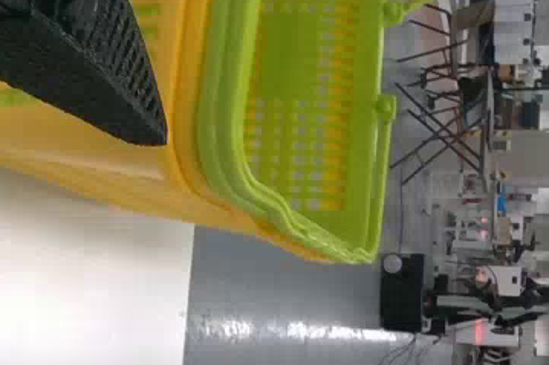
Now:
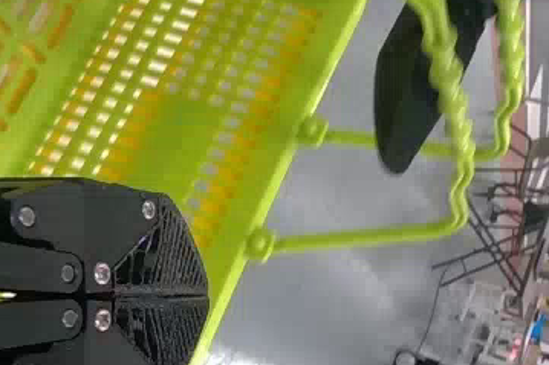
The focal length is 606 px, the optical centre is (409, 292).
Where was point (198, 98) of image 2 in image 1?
[291, 11]
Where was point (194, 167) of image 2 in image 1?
[313, 64]
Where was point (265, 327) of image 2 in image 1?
[265, 261]
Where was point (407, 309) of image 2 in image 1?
hidden
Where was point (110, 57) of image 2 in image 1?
out of view
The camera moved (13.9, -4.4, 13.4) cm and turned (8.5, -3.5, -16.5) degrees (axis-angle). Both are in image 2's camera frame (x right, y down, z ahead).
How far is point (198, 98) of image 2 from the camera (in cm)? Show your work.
In image 1: (291, 11)
Lens distortion: small
Without the rotation = (291, 11) rotated by (-8.5, 3.5, 16.5) degrees = (401, 99)
Shift in x = 401 - 198 = 203 px
Pixels from centre = 401 - 409 = -8 px
Depth = (focal length * move right - pixels from centre * move ahead) / shift = (606 * 13.9 - (-8) * 13.4) / 203 = (8423.4 - (-107.2)) / 203 = 8530.6 / 203 = 42.0 cm
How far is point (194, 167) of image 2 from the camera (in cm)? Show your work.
In image 1: (313, 64)
Lens distortion: small
Without the rotation = (313, 64) rotated by (-8.5, 3.5, 16.5) degrees = (406, 150)
Shift in x = 406 - 194 = 212 px
Pixels from centre = 406 - 409 = -3 px
Depth = (focal length * move right - pixels from centre * move ahead) / shift = (606 * 13.9 - (-3) * 13.4) / 212 = (8423.4 - (-40.2)) / 212 = 8463.6 / 212 = 39.9 cm
